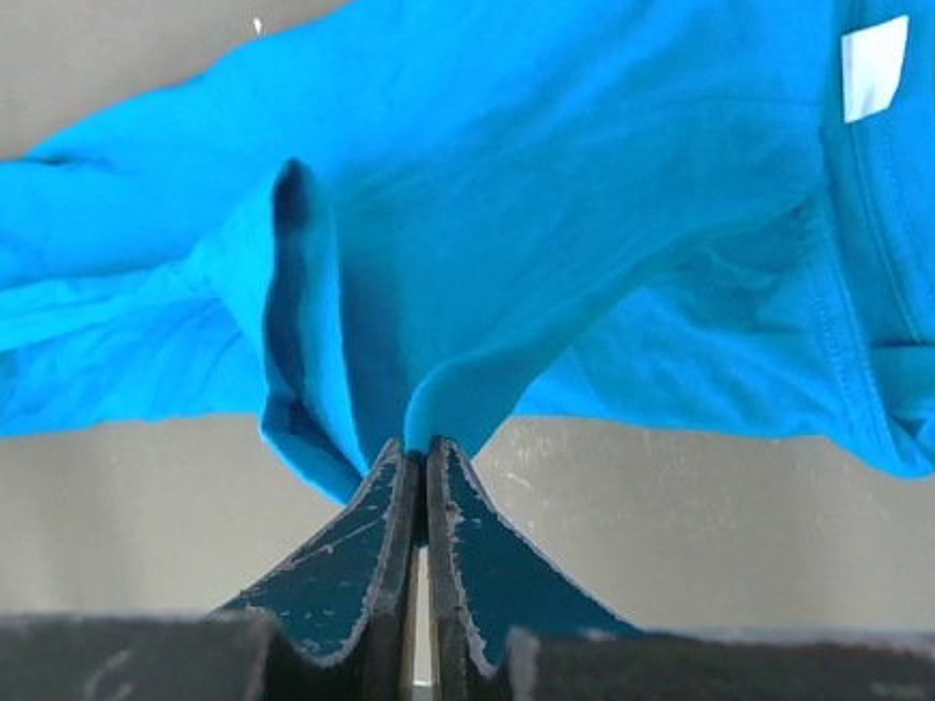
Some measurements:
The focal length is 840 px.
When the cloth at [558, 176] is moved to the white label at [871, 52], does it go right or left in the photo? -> Right
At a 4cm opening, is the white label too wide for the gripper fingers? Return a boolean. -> False
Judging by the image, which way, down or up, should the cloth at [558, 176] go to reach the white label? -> Up
